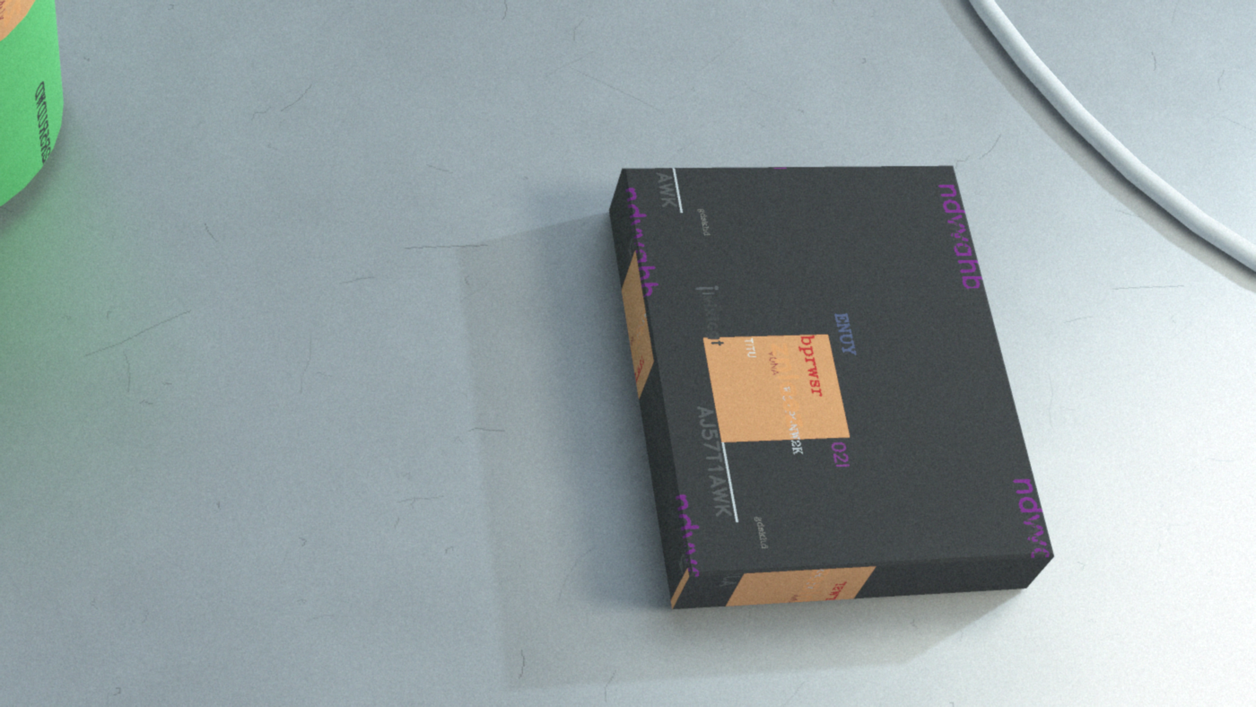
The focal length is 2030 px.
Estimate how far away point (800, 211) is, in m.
0.550
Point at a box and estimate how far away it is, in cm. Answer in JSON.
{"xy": [822, 386], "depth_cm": 52.3}
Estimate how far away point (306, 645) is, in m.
0.485
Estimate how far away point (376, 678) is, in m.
0.484
